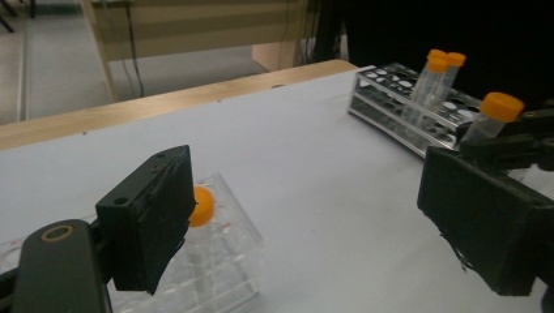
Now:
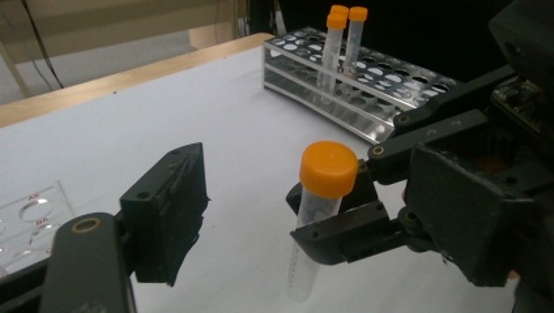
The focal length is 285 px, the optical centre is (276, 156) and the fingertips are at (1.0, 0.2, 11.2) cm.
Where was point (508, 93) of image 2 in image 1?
out of view
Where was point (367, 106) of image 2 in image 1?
[454, 143]
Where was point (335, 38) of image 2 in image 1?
[430, 79]
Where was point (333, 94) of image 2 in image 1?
[421, 128]
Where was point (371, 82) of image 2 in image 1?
[458, 122]
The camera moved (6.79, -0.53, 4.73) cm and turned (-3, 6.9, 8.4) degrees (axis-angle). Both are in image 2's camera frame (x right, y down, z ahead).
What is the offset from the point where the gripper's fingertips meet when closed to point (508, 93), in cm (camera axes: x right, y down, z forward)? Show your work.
In image 1: out of view, so can't triangulate
Depth by eye: about 11.7 cm
Right of the camera: about 9.7 cm
Down from the camera: about -2.6 cm
From the fingertips = (right, down, depth) - fingertips = (9.7, -2.6, 11.7) - (1.0, 0.2, 11.2) = (8.7, -2.8, 0.5) cm
Between the fingers? no
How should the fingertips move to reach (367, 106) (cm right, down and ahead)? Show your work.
In image 1: (454, 143)
Lens distortion: small
With the camera's turn undone = (454, 143) rotated by (3, -6.9, -8.4) degrees = (406, 107)
Disparity in x = 406 - 367 = 39 px
Pixels from centre = 406 - 276 = 130 px
Depth = (focal length * move right - pixels from centre * move ahead) / disparity = (285 * 6.79 - 130 * 4.73) / 39 = (1935.15 - 614.9) / 39 = 1320.25 / 39 = 33.9 cm
Right of the camera = (x - centre x) * depth / focal length = (367 - 276) * 33.9 / 285 = 10.8 cm
Down from the camera = (y - centre y) * depth / focal length = (106 - 156) * 33.9 / 285 = -5.9 cm
From the fingertips = (right, down, depth) - fingertips = (10.8, -5.9, 33.9) - (1.0, 0.2, 11.2) = (9.8, -6.1, 22.7) cm
Between the fingers? no
